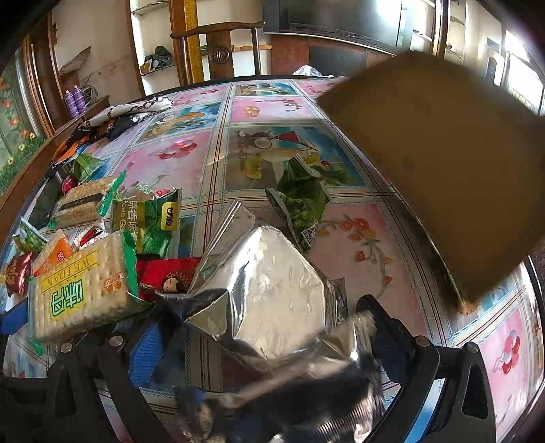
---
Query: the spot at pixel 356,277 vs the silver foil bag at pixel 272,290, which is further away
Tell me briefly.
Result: I think the spot at pixel 356,277.
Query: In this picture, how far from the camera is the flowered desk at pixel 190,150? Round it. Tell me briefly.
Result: Estimated at 21 cm.
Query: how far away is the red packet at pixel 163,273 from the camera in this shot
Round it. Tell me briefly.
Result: I'd say 10 cm.
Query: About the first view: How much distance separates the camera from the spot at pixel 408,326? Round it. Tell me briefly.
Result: 10 cm.
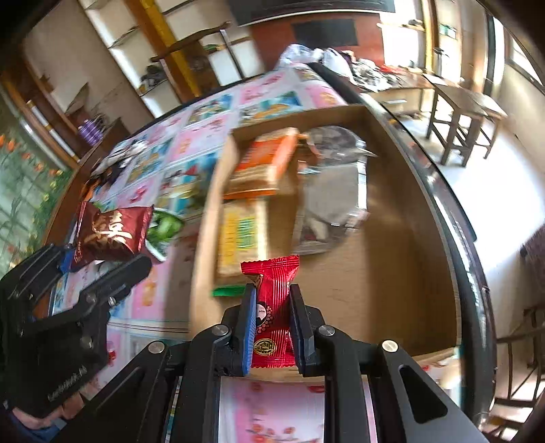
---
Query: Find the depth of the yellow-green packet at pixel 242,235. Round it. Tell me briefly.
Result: The depth is 20 cm.
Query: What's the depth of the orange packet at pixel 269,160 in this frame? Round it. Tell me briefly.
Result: Close to 22 cm.
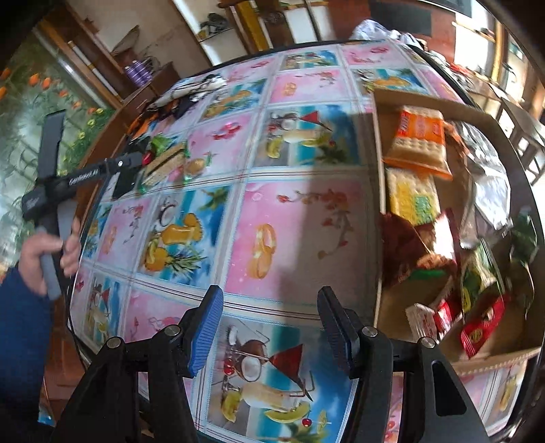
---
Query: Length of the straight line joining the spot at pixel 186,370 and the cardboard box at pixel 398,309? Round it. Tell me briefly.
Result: Roughly 16 cm.
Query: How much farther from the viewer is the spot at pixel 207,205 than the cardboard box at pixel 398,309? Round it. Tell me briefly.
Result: 11 cm behind.
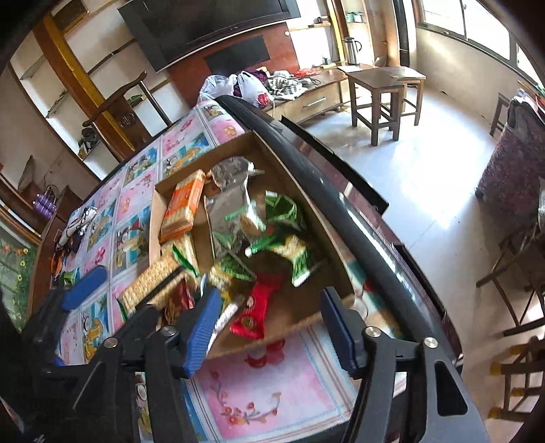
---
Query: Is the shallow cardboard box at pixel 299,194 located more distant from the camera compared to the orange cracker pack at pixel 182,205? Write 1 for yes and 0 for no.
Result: 0
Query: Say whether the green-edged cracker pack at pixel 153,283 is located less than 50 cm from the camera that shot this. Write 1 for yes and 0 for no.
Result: 1
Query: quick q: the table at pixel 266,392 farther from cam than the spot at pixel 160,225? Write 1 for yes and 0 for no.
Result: 0
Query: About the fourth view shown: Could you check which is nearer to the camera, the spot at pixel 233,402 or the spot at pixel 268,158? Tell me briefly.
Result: The spot at pixel 233,402, I think.
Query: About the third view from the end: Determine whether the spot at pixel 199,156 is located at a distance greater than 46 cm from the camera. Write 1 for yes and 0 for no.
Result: 0
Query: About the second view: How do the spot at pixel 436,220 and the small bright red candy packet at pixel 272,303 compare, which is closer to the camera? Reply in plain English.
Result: The small bright red candy packet at pixel 272,303, by the look of it.
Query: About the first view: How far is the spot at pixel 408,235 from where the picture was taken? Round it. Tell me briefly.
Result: Close to 14 cm.
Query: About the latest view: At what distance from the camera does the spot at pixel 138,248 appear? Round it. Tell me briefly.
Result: The camera is 33 cm from the spot at pixel 138,248.
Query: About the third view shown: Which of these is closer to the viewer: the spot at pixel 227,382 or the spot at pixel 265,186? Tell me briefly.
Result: The nearer one is the spot at pixel 227,382.
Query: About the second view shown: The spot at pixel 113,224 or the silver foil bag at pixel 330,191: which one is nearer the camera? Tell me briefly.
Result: The closer one is the spot at pixel 113,224.
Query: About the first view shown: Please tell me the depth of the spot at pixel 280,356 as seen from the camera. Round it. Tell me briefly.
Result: About 7 cm.
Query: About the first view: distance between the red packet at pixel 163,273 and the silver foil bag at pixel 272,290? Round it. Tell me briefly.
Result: That's roughly 6 cm.
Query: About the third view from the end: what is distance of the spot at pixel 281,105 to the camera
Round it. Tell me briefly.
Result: It's roughly 35 cm from the lens.
